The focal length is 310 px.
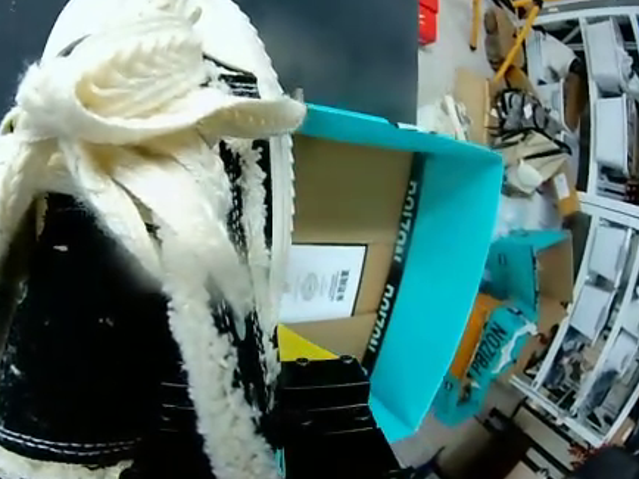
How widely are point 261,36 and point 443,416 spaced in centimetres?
180.6

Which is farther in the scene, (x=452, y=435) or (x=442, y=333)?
(x=452, y=435)

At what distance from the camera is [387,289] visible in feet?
1.508

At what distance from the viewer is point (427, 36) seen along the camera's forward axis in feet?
3.808

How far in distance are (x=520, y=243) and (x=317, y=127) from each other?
52.82 inches

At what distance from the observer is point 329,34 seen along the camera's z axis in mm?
335

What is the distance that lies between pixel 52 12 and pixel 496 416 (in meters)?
2.612

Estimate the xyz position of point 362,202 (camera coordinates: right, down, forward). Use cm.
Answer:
(5.9, -4.9, 41.5)

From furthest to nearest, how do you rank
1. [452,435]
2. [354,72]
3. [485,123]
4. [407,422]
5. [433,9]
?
[452,435] > [485,123] > [433,9] > [407,422] > [354,72]

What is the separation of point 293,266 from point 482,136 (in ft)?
4.899

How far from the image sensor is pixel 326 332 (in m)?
0.452

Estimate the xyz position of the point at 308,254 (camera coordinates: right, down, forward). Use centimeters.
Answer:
(-1.4, 1.9, 40.5)

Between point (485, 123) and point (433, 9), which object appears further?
point (485, 123)

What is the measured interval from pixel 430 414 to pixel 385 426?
1.974 m

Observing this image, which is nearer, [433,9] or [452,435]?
[433,9]

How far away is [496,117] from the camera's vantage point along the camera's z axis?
137.7 cm

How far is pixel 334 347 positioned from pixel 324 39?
1.436ft

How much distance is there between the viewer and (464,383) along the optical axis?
1275mm

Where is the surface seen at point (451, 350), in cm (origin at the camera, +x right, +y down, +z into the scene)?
(17.4, 14.2, 36.0)

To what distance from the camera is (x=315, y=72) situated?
34.2 cm

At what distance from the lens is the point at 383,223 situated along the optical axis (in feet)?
1.439

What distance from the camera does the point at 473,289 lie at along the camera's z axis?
1.111 ft

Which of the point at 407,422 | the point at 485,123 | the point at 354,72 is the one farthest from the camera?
the point at 485,123
